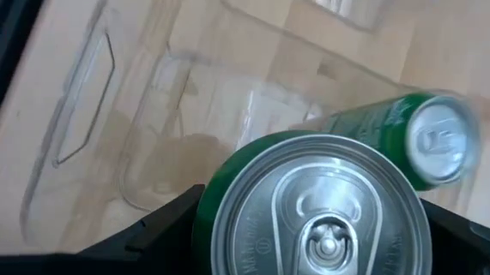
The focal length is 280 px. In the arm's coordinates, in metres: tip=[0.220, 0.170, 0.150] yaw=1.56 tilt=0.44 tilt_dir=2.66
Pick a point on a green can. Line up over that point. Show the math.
Green can: pixel (418, 127)
Where the gripper would land: (300, 202)
Error right in the picture ~ 0.084 m
Error up in the picture ~ 0.036 m
Picture right, in the arm's axes = (cos(yaw), sin(yaw)) = (cos(1.56), sin(1.56)) = (0.011, 1.000)
Picture up, in the arm's axes = (-sin(yaw), cos(yaw)) = (-1.000, 0.011)
Move = error right * picture right + error up * picture up = 0.084 * (0.011, 1.000) + 0.036 * (-1.000, 0.011) = (-0.035, 0.084) m
Target = tip + move = (0.220, 0.170) + (-0.035, 0.084) = (0.185, 0.254) m
Distance to move = sqrt((-0.035)**2 + 0.084**2) = 0.091 m
Already lined up (within 0.02 m)? 0.091 >= 0.02, so no
